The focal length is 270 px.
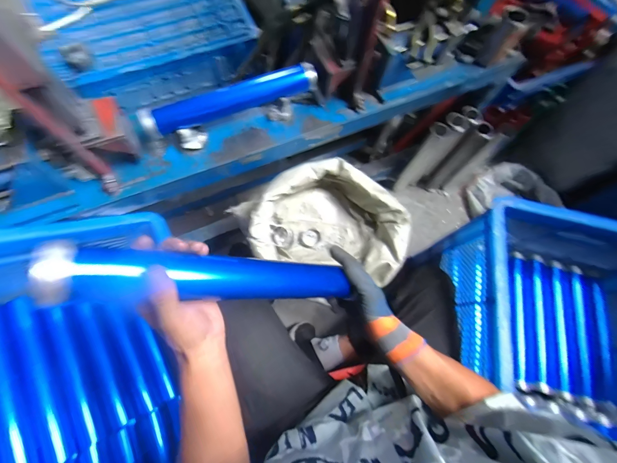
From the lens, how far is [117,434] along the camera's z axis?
0.595 meters

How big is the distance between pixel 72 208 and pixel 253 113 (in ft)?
1.343

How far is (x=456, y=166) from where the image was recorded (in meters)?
0.998

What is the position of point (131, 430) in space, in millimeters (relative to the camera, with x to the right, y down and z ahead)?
(-401, 451, 614)

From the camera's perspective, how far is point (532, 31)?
75.1 cm

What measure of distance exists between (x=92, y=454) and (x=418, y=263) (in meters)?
0.958

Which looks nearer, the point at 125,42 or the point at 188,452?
the point at 188,452

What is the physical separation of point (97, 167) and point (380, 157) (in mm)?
926

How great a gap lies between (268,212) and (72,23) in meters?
0.860

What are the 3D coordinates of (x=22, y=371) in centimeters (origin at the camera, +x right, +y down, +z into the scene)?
(-60.4, 29.6, 57.0)

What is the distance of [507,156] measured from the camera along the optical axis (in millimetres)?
974

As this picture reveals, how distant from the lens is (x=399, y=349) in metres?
0.403

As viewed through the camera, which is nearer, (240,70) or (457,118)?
(457,118)

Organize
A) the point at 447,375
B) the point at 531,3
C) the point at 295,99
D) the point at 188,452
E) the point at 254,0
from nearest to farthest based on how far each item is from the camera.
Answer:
the point at 188,452 < the point at 447,375 < the point at 295,99 < the point at 531,3 < the point at 254,0

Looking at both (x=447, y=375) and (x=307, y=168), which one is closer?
(x=447, y=375)

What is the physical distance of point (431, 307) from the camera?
2.001 feet

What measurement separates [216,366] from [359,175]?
1.793ft

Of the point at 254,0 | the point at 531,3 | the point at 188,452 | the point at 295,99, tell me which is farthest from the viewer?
the point at 254,0

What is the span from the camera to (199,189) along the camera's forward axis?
2.962ft

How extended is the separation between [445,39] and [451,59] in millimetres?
63

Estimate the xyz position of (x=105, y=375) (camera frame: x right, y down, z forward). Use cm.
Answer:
(-47.0, 33.3, 62.7)

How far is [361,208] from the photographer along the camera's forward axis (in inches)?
29.71

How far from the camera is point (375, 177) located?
1.163 meters
